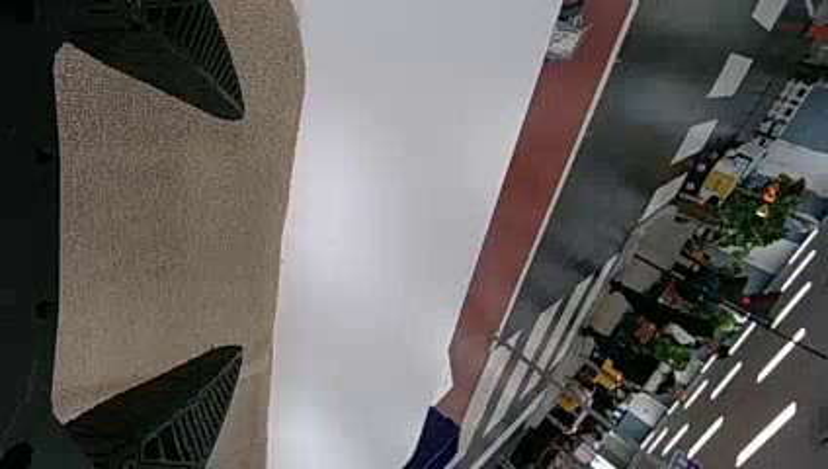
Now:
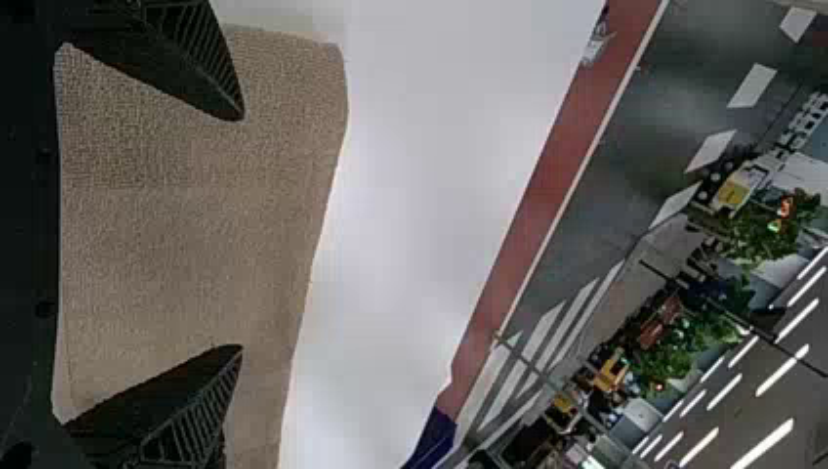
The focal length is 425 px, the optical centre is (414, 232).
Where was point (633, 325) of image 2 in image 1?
[630, 320]
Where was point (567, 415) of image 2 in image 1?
[572, 414]
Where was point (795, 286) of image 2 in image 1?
[787, 271]
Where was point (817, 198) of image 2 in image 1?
[801, 182]
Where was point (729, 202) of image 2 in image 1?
[716, 191]
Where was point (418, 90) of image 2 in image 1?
[382, 54]
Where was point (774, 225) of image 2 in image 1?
[761, 211]
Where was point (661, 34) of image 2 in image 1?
[637, 26]
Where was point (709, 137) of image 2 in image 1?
[692, 128]
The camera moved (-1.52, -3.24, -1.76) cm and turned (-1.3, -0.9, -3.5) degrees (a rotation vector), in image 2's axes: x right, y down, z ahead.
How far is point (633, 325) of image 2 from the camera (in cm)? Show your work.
Match in image 1: (630, 320)
Lens distortion: small
With the camera's turn undone = (630, 320) rotated by (1.3, 0.9, 3.5) degrees = (632, 324)
Shift in x = 632 − 633 = -1 px, too small to triangulate
Depth ≈ 916.8 cm
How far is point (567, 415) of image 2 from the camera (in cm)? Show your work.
Match in image 1: (572, 414)
Lens distortion: small
With the camera's turn undone = (572, 414) rotated by (1.3, 0.9, 3.5) degrees = (567, 413)
Shift in y = 413 − 415 = -2 px, too small to triangulate
Depth ≈ 785.5 cm
